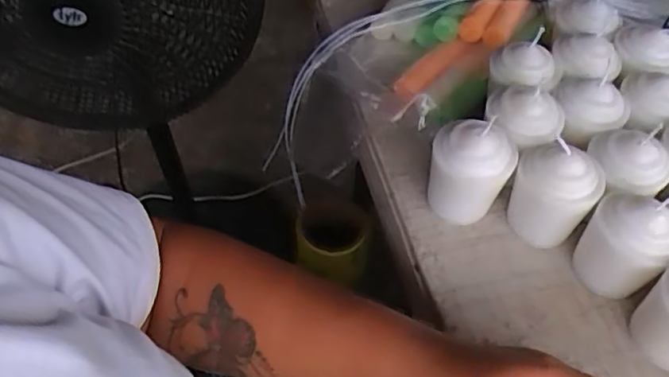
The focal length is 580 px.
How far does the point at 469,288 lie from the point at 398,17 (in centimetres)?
27.6

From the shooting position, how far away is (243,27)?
76.4cm

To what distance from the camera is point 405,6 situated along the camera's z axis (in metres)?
0.549

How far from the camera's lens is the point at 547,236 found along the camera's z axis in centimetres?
42.4

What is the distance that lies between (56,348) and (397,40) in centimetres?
42.4

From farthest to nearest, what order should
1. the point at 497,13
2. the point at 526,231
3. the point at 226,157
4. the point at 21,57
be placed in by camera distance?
1. the point at 226,157
2. the point at 21,57
3. the point at 497,13
4. the point at 526,231

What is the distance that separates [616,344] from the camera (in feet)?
1.280

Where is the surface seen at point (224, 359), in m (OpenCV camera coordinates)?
(-0.072, 0.111, 0.377)

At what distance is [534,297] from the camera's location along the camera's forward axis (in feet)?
1.332

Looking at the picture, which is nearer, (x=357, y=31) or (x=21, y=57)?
(x=357, y=31)

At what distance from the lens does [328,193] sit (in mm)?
766

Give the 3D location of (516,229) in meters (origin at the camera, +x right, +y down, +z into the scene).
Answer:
(0.138, 0.031, 0.436)

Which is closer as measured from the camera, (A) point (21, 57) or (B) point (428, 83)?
(B) point (428, 83)

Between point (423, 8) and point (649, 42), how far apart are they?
0.194 m

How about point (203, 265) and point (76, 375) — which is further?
point (203, 265)

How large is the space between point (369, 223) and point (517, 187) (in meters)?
0.371

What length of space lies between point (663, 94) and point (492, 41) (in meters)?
0.148

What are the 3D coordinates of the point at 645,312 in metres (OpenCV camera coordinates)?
(0.199, 0.079, 0.369)

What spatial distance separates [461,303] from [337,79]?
0.231 metres

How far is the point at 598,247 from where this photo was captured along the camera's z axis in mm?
392

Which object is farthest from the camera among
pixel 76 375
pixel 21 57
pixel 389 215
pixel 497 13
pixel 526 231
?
pixel 21 57

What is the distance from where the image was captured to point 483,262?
0.426m

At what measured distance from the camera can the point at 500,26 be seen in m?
0.525
